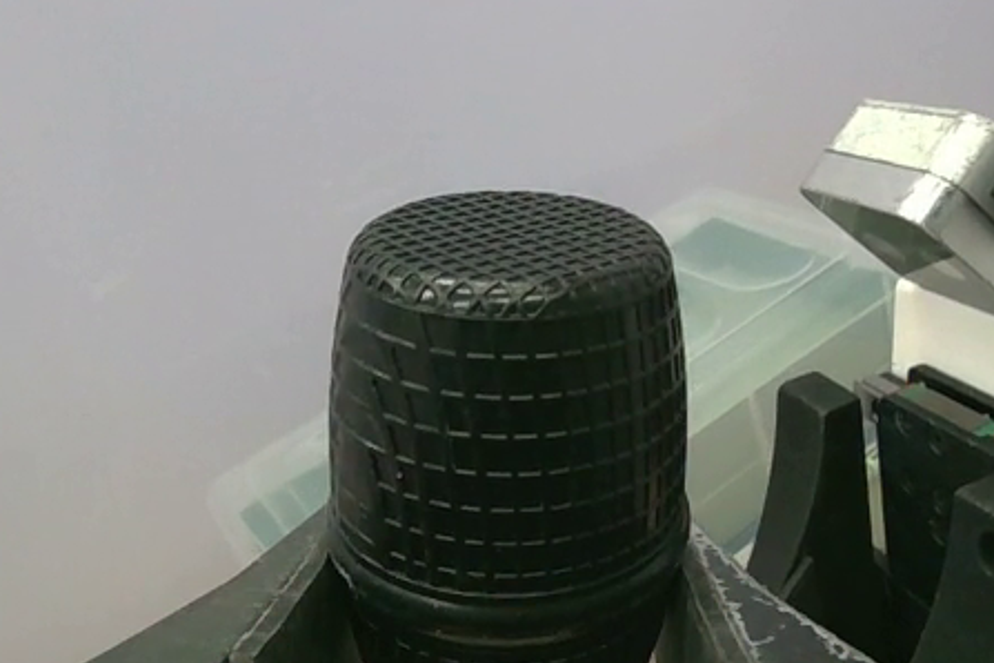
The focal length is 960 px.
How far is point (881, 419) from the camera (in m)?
0.216
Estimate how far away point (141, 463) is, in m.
0.641
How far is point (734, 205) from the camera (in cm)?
64.3
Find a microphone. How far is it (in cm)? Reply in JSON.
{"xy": [508, 432], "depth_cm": 9.1}
